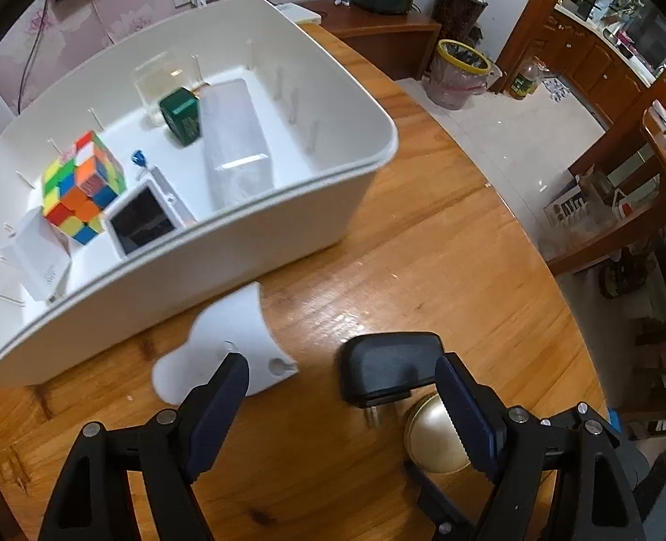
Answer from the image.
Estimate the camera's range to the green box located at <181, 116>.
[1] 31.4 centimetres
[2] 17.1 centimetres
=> [2] 17.1 centimetres
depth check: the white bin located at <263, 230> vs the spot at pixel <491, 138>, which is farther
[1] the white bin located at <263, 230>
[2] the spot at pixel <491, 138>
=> [2] the spot at pixel <491, 138>
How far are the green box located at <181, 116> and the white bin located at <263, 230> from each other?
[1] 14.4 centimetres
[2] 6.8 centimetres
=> [1] 14.4 centimetres
